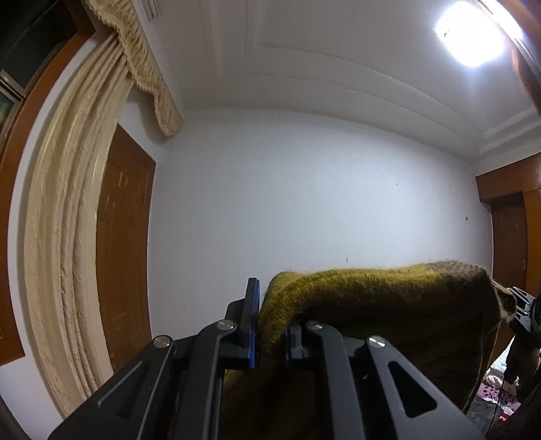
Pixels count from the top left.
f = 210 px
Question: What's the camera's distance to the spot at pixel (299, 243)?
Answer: About 5.6 feet

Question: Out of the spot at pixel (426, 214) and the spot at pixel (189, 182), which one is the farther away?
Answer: The spot at pixel (426, 214)

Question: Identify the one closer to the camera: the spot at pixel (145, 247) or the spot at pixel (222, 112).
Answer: The spot at pixel (145, 247)

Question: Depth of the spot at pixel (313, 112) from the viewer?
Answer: About 6.2 feet

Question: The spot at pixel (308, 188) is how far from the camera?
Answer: About 5.8 feet

